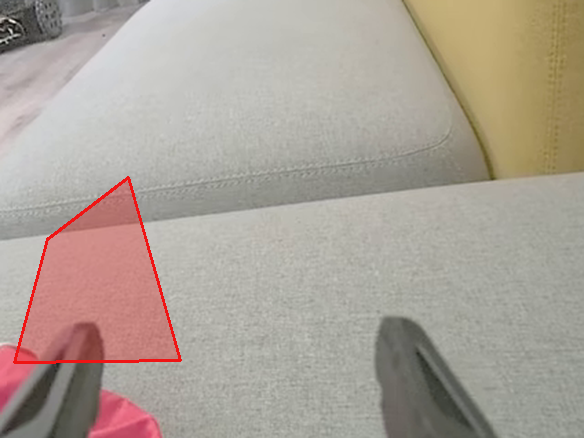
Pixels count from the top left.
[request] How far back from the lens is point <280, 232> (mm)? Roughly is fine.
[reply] 457 millimeters.
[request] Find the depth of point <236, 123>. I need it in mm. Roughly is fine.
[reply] 715 millimeters.
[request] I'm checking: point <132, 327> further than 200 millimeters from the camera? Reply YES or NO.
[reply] YES.
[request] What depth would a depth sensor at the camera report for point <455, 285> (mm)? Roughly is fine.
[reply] 364 millimeters.
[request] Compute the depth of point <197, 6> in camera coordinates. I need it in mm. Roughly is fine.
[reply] 1284 millimeters.
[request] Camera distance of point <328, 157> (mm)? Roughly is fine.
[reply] 658 millimeters.
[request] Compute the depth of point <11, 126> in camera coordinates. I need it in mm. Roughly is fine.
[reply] 2140 millimeters.
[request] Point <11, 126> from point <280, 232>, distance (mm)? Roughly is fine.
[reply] 1928 millimeters.
